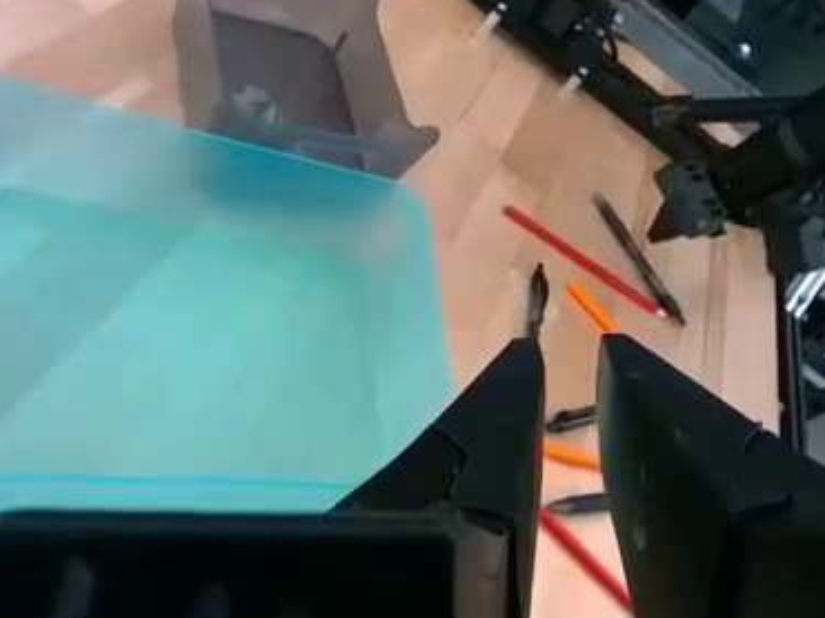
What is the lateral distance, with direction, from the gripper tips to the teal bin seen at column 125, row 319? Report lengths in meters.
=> left: 0.195 m
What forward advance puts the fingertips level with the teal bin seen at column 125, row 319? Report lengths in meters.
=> about 0.233 m
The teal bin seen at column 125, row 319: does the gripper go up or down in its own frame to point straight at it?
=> down
